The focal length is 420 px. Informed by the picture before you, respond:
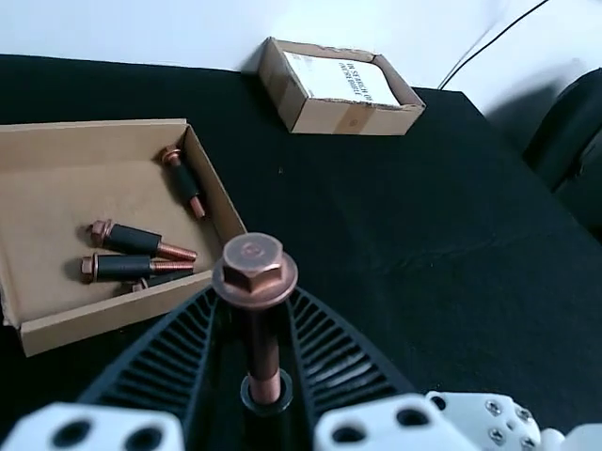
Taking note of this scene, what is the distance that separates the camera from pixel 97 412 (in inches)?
2.94

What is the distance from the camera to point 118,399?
83 millimetres

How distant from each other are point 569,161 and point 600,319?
46.0cm

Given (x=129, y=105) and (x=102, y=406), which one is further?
(x=129, y=105)

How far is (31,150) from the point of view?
34.7cm

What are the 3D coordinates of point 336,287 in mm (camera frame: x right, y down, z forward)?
(31, 57, 375)

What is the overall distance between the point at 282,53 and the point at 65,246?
0.361m

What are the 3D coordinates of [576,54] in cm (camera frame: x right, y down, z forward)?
(54.0, -33.1, 83.3)

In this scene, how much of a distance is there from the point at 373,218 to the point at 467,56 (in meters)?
0.425

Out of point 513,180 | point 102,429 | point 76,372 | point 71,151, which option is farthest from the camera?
point 513,180

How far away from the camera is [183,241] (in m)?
0.357

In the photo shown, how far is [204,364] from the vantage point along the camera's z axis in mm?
92

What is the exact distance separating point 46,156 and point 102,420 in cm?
34.6

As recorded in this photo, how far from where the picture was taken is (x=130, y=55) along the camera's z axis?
0.509m

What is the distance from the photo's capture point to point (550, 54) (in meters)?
0.799

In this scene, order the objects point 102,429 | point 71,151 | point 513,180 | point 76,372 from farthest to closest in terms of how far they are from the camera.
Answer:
point 513,180 > point 71,151 > point 76,372 > point 102,429

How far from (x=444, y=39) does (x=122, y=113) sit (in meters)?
0.497

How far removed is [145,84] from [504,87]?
653 mm

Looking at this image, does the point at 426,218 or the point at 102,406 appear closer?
the point at 102,406

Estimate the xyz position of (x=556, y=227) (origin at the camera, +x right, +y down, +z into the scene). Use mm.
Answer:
(352, 6, 589)

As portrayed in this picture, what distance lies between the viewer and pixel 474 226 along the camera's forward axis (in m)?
0.522

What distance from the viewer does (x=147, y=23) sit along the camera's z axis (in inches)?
19.19

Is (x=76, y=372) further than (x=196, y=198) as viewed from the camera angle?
No
